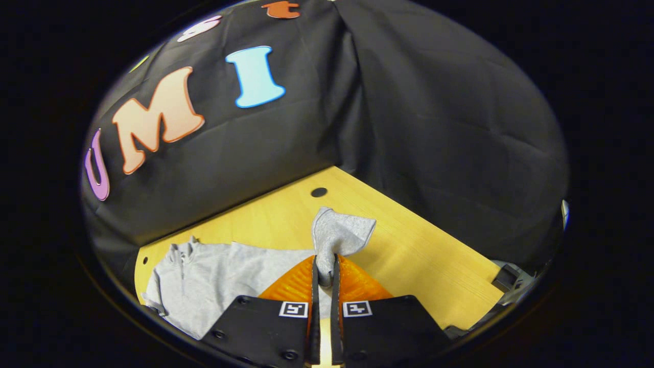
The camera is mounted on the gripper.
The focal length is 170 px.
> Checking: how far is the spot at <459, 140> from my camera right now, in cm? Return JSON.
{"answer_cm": 36.8}
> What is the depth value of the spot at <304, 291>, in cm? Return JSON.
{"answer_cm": 7.8}
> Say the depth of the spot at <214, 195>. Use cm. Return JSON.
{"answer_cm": 35.2}
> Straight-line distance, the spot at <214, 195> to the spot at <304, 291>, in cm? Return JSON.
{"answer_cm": 39.2}
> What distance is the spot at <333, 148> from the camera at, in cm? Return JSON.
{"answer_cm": 47.5}
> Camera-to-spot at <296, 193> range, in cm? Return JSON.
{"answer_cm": 40.4}
